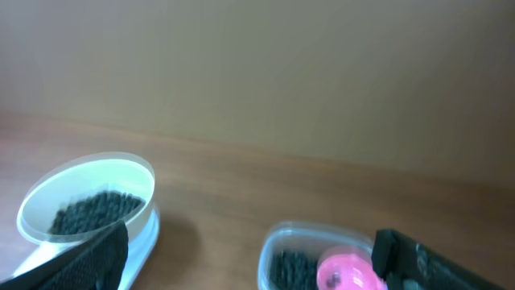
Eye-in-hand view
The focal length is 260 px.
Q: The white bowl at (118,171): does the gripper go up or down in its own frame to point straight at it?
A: down
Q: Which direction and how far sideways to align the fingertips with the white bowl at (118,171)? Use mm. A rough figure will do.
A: left 232 mm
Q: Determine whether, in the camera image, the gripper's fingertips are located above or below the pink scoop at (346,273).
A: above
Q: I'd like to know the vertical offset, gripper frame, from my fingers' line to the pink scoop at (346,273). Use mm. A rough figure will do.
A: down 233 mm
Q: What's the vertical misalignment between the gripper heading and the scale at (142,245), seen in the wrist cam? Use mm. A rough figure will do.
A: down 222 mm
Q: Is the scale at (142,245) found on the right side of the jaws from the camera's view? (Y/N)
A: N
